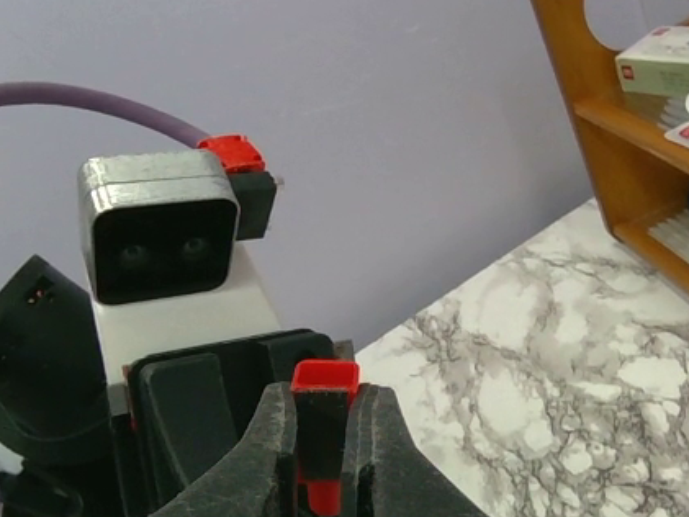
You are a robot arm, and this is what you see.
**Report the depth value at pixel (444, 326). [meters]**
0.735

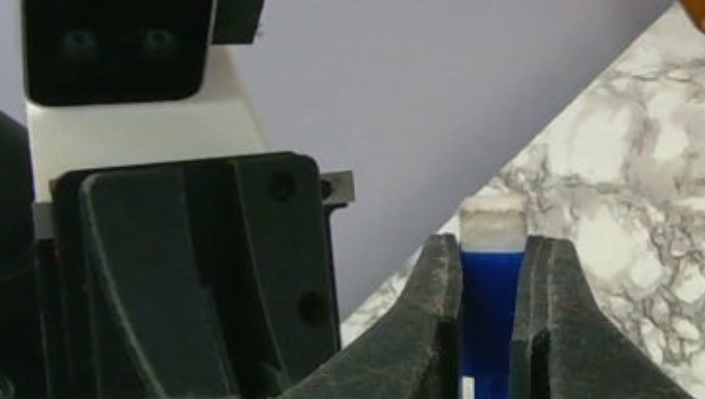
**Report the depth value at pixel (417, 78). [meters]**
0.768

